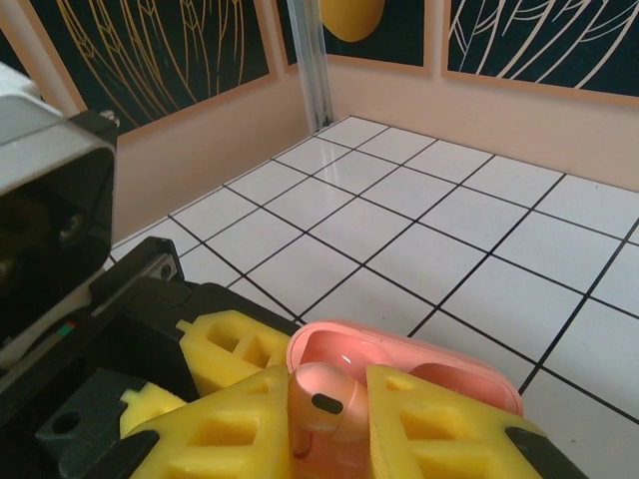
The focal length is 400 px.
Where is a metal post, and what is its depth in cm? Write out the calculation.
Location: (310, 60)
Edge pixels: (299, 66), (327, 62)
Size in pixels = sqrt((327 - 299)**2 + (66 - 62)**2) = 28 px
Actual size ~ 5.4 cm
Distance from the camera = focal length * actual size / size in pixels = 400 * 5.4 / 28 = 77.1 cm
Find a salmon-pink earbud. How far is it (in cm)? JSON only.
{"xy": [324, 394], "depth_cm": 8.1}
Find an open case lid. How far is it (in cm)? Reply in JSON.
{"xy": [419, 364], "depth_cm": 9.9}
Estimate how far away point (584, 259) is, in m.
0.409
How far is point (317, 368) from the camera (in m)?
0.085
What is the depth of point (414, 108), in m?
0.657
